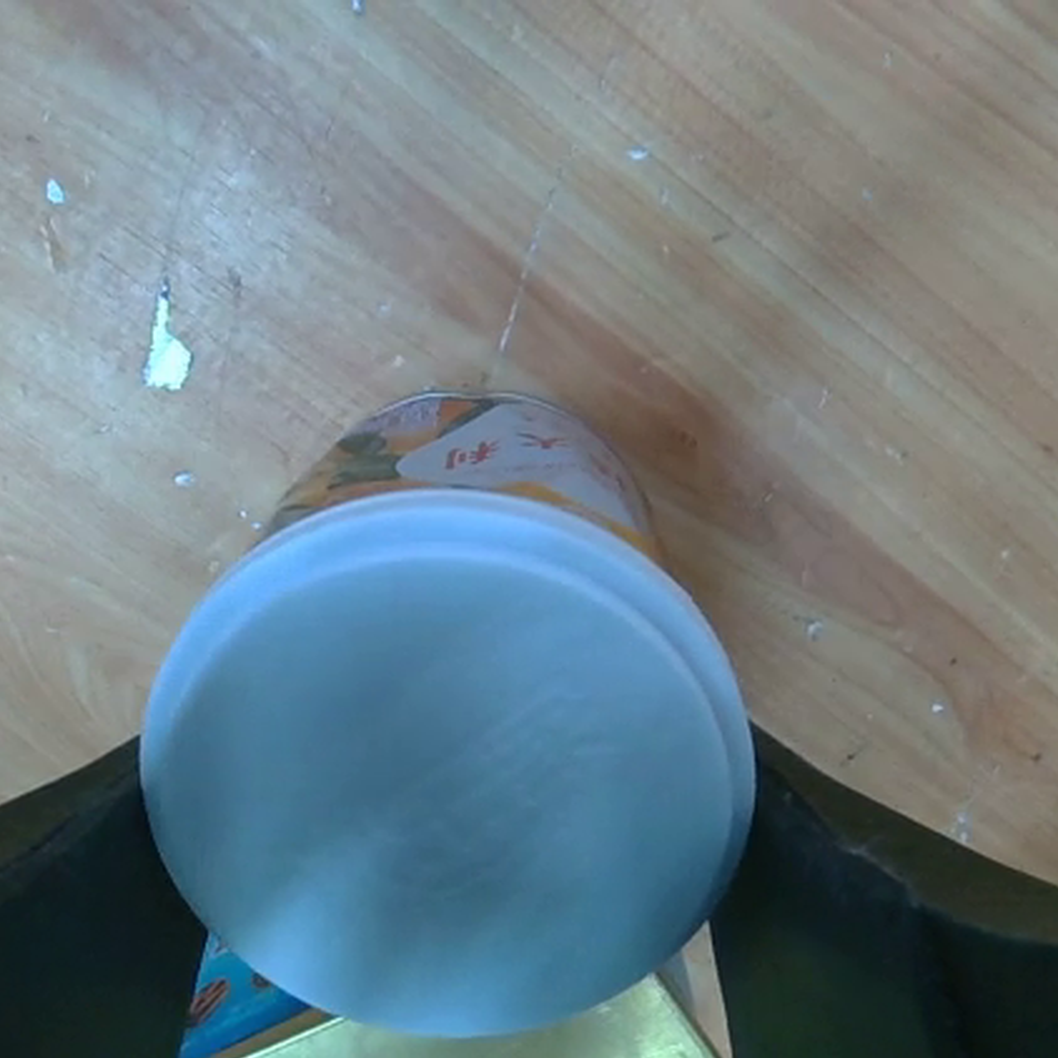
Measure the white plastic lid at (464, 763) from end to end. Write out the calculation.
Physical size ~ 6.4 cm
Opposite edges: (141, 763), (753, 763)
Size in the image = 753 - 141 = 612 px
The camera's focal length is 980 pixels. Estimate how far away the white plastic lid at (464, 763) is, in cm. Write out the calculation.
Distance from the camera = focal length * physical size / size in the image = 980 * 6.4 / 612 = 10.2 cm
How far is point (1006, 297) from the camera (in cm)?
15.2
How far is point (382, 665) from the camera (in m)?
0.096
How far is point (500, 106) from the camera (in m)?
0.143
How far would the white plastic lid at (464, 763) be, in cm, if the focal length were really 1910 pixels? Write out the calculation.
Distance from the camera = focal length * physical size / size in the image = 1910 * 6.4 / 612 = 20.0 cm
